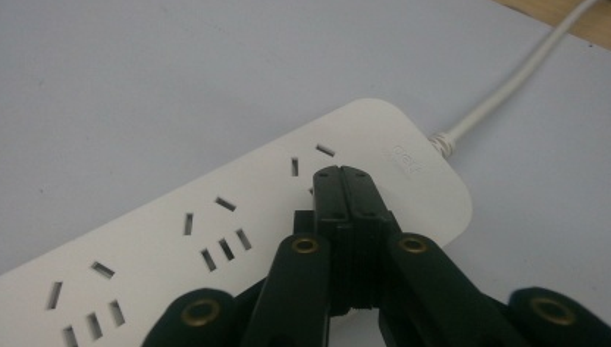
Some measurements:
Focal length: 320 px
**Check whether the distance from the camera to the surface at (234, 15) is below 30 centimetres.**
yes

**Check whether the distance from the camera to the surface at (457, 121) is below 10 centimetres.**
no

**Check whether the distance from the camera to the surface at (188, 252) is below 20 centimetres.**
yes

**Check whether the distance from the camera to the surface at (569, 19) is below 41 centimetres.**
yes

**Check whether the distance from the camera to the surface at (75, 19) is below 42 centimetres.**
yes

